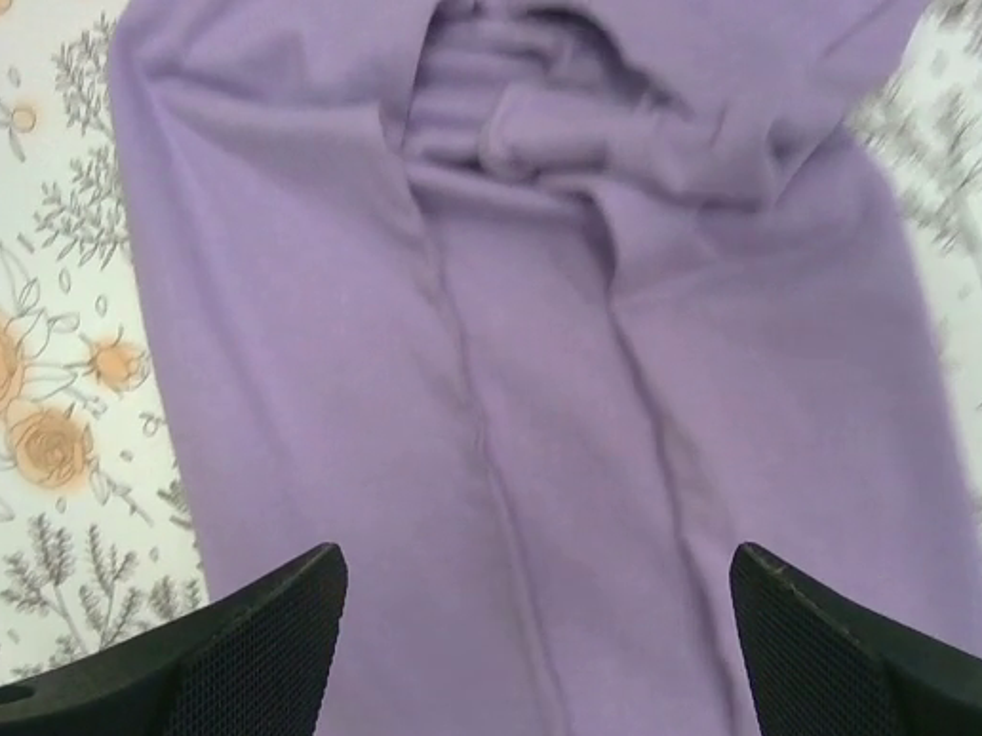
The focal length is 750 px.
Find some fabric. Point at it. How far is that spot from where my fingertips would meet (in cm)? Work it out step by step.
Where the fingertips would meet: pixel (536, 561), depth ≈ 14.9 cm
Fabric: pixel (531, 295), depth ≈ 24.9 cm
Forward = object depth − fingertip depth = 24.9 − 14.9 = 10.0 cm
Right of the fingertips ≈ -0.2 cm
Down from the fingertips ≈ -7.6 cm
Total distance = √(forward² + right² + down²) = √(10.0² + (-0.2)² + (-7.6)²) = 12.6 cm
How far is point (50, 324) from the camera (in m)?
0.259
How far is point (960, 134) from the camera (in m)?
0.246
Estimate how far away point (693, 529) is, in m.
0.252
